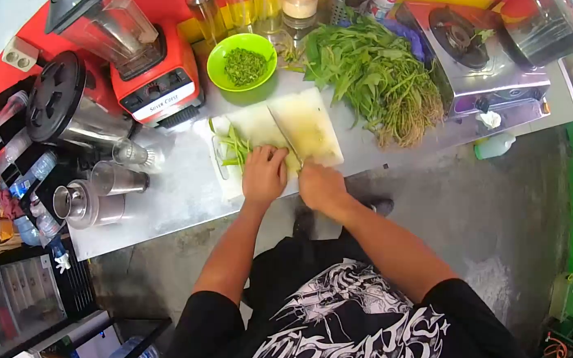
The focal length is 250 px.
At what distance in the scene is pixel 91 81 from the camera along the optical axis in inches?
17.69

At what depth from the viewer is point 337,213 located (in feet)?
1.441

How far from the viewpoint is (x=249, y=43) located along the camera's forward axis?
1.860ft

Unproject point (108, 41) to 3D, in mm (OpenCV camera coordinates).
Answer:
(-352, -283, 352)

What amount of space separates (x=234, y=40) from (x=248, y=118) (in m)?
0.202

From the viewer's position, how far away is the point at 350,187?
1419 millimetres

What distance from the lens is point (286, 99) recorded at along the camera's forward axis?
0.607 metres

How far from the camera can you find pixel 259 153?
555 mm

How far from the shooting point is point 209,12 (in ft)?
1.518

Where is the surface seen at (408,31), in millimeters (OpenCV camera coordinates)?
(340, -417, 551)

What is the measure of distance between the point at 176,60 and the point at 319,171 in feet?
1.256

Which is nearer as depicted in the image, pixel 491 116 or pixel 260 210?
pixel 260 210

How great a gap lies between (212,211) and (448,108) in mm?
669

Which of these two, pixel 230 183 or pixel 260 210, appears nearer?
pixel 260 210

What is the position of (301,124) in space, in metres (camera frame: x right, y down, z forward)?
(0.037, -0.134, 0.609)

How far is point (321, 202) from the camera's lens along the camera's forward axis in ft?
1.503

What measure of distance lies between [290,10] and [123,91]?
0.450 meters

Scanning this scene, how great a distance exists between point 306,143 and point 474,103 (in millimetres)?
503

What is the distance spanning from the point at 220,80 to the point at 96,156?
15.29 inches

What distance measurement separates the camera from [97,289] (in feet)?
4.143

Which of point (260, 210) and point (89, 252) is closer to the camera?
point (260, 210)
